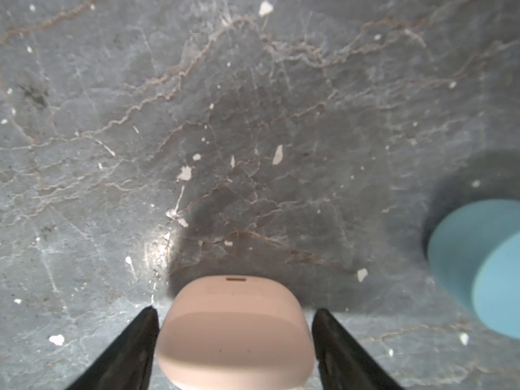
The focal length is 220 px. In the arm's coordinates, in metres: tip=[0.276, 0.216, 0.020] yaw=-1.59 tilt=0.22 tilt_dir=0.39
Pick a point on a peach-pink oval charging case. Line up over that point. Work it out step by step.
Peach-pink oval charging case: at (209, 354)
Going straight down, the gripper lands at: (234, 319)
Gap right in the picture ≈ -0.006 m
Gap up in the picture ≈ 0.003 m
Picture right, in the arm's axes = (cos(yaw), sin(yaw)) = (cos(-1.59), sin(-1.59)) = (-0.019, -1.000)
Picture up, in the arm's axes = (-sin(yaw), cos(yaw)) = (1.000, -0.019)
Move = gap right × picture right + gap up × picture up = -0.006 × (-0.019, -1.000) + 0.003 × (1.000, -0.019) = (0.003, 0.006) m
New position = tip + move = (0.276, 0.216) + (0.003, 0.006) = (0.279, 0.222) m
Length of the move = √(0.003² + 0.006²) = 0.007 m
Lined up before the move (within 0.02 m)? 0.007 < 0.02, so yes
